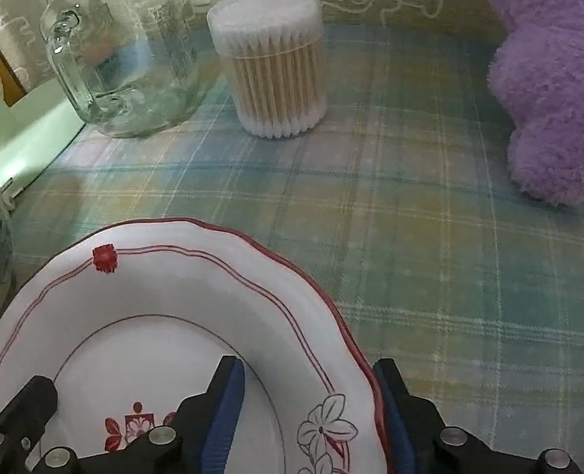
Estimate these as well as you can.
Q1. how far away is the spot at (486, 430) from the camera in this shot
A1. It's roughly 10.3 centimetres from the lens.

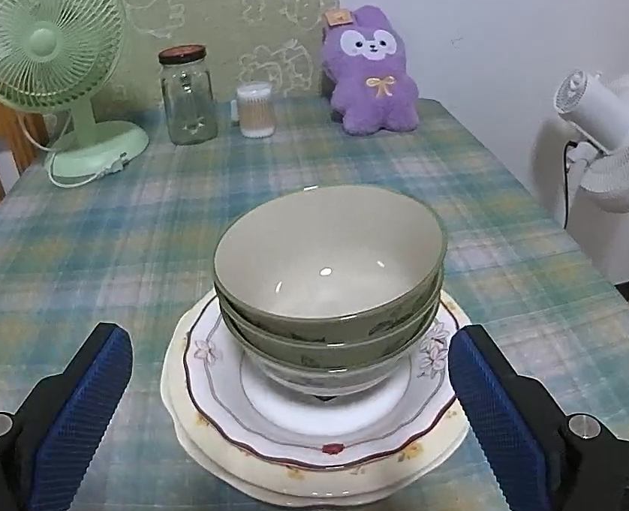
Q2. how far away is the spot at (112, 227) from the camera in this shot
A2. It's roughly 49.6 centimetres from the lens.

